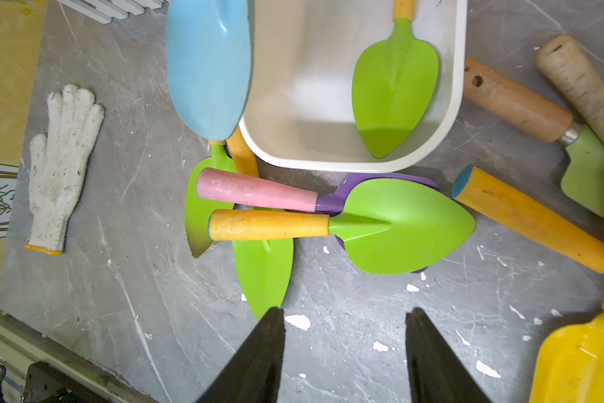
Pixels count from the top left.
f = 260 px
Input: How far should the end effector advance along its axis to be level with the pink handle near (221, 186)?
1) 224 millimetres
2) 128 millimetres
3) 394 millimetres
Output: 2
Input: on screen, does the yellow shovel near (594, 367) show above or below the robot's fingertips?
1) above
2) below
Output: 2
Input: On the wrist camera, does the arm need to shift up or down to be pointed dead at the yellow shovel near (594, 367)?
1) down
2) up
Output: 1
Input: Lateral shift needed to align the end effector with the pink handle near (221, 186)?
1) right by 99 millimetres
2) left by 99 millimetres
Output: 2
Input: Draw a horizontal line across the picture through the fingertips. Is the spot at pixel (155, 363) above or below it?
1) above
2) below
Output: 2
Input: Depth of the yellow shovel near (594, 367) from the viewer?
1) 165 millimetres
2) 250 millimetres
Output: 1
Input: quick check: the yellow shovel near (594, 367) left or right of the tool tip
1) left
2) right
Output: 2
